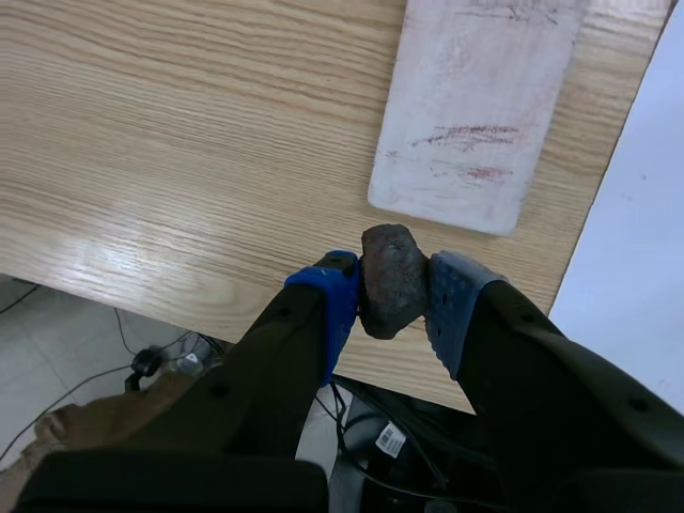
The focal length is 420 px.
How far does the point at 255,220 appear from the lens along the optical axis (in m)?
0.20

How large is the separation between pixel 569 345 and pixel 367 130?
0.405ft

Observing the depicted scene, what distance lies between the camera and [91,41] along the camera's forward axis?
188mm

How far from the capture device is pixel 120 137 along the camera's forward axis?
7.78 inches

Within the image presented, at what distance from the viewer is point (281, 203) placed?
193mm

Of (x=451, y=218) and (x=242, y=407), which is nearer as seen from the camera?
(x=242, y=407)

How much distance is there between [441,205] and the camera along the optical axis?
17.0cm

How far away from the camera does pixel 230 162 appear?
0.631 feet

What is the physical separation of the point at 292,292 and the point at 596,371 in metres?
0.07

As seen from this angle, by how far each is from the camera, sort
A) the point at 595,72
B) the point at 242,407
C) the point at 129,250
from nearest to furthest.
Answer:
the point at 242,407 < the point at 595,72 < the point at 129,250

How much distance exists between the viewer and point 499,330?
10.2 cm

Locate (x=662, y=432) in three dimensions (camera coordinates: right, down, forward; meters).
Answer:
(0.051, 0.027, 0.067)

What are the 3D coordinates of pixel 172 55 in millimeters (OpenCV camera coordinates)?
(-76, -92, 184)

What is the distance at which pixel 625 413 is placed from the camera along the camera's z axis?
70mm

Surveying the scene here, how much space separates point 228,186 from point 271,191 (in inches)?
0.84

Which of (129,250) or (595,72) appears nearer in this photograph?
(595,72)

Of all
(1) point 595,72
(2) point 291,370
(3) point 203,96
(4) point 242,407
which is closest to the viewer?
(4) point 242,407

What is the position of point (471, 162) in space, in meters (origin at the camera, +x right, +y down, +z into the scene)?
(0.049, -0.040, 0.164)

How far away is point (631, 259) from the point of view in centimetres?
17.5

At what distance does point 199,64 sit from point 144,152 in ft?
0.16

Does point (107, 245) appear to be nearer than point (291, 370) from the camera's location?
No

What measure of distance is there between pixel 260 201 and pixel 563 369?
0.15 metres

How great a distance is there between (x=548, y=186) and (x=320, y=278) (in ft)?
0.37
